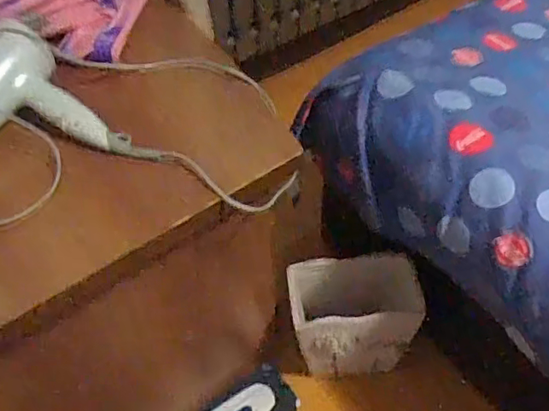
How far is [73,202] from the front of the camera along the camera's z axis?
640 millimetres

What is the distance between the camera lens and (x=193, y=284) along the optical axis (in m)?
0.957

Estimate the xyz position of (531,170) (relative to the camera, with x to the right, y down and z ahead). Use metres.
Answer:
(0.337, -0.045, 0.730)

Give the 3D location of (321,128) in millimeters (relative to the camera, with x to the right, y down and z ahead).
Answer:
(75, -124, 892)

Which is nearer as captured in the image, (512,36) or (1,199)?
(1,199)

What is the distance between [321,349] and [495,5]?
69.3 cm

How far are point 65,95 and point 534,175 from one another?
60.7 centimetres

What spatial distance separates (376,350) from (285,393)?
0.200 metres

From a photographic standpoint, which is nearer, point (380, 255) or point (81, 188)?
point (81, 188)

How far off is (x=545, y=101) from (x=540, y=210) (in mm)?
227

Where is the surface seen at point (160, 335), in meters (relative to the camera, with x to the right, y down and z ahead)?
(-0.205, 0.235, 1.003)

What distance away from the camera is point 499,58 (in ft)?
2.979

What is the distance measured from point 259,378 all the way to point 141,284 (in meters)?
0.305

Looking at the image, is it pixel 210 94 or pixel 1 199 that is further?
pixel 210 94

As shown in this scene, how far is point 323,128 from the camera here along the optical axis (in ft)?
2.934

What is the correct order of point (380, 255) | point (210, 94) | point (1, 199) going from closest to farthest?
point (1, 199)
point (210, 94)
point (380, 255)

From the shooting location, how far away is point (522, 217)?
706 mm

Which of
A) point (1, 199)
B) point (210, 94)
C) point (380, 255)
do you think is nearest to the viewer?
point (1, 199)

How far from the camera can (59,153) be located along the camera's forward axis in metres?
0.659

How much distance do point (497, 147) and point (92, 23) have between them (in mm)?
596

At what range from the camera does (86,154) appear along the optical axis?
669 mm

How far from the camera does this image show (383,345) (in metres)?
0.964

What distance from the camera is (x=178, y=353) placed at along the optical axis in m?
1.033
